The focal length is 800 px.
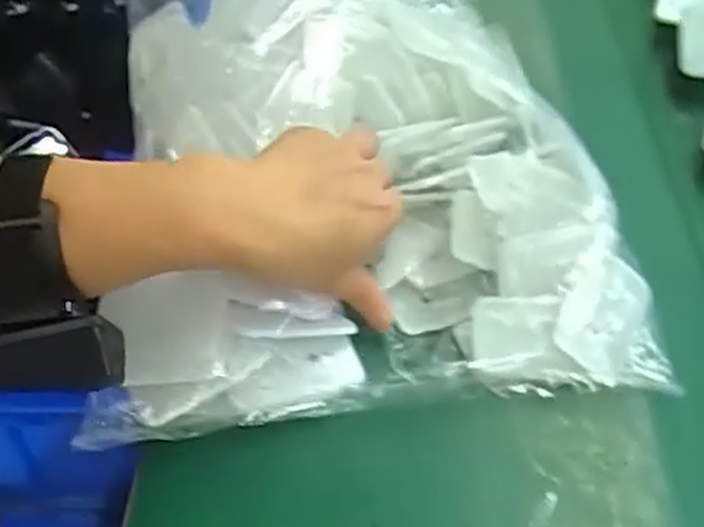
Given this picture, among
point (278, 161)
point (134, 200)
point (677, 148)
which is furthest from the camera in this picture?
point (677, 148)

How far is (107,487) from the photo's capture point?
0.45m

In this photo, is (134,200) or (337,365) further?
(337,365)

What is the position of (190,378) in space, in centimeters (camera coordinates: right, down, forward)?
(-7.6, 5.4, 37.2)

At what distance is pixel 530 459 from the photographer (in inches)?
14.70

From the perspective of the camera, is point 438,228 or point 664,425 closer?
point 664,425

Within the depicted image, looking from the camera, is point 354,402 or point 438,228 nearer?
point 354,402

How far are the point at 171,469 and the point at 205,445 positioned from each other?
0.02m

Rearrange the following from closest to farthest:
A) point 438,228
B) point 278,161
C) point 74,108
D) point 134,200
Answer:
point 134,200 → point 278,161 → point 438,228 → point 74,108

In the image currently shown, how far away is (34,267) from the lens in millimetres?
331

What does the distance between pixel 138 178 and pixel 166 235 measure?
26mm

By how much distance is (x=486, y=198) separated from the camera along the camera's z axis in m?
0.42

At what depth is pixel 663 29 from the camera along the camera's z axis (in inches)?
23.92

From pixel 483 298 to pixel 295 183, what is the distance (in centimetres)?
11.9

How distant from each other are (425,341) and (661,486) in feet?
0.45

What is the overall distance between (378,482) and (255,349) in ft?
0.28

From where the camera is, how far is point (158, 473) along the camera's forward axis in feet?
1.18

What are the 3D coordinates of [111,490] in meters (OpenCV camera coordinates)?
(-0.138, 0.131, 0.452)

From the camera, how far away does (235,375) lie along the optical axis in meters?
0.38

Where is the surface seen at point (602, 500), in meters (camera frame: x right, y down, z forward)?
(0.114, 0.108, 0.361)

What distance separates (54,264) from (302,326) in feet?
0.39

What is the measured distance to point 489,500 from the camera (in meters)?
0.36

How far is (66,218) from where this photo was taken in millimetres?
333
